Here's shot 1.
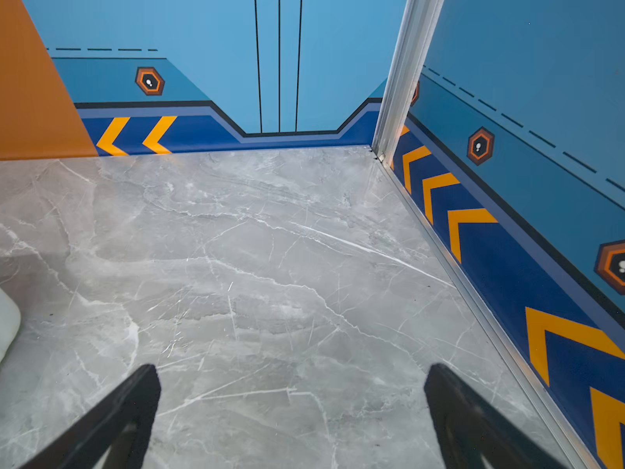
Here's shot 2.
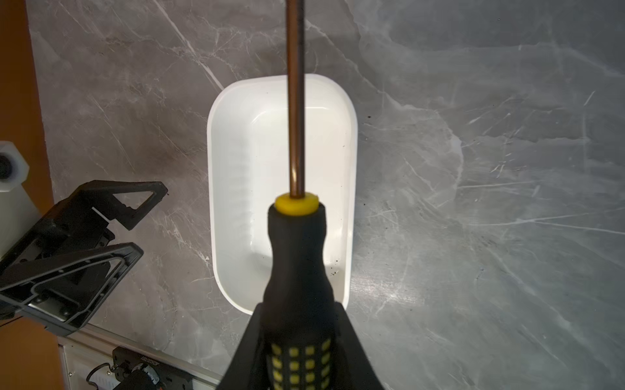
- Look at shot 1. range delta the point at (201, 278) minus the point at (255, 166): -16.2 centimeters
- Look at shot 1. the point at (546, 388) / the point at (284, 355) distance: 30.0 centimeters
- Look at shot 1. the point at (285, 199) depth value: 42.4 centimeters
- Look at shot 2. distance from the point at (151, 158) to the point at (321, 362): 41.0 centimeters
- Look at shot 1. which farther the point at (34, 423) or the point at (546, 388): the point at (546, 388)
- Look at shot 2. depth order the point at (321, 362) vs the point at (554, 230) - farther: the point at (554, 230)
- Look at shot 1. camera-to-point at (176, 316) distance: 28.0 centimeters
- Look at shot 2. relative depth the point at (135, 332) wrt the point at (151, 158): 7.4 centimeters
